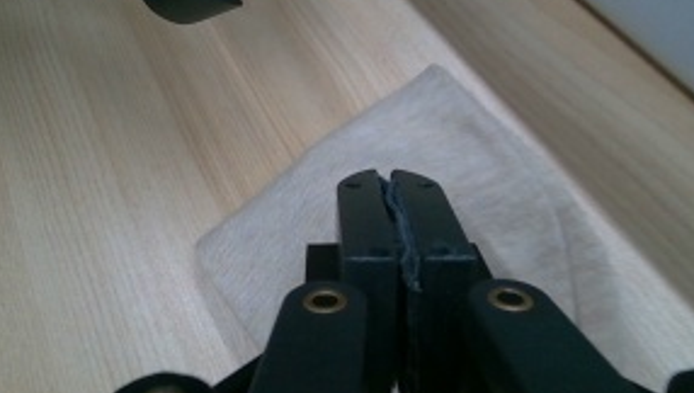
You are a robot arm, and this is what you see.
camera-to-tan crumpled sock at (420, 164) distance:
not visible
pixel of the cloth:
(457, 144)
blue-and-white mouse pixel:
blue-and-white mouse not visible
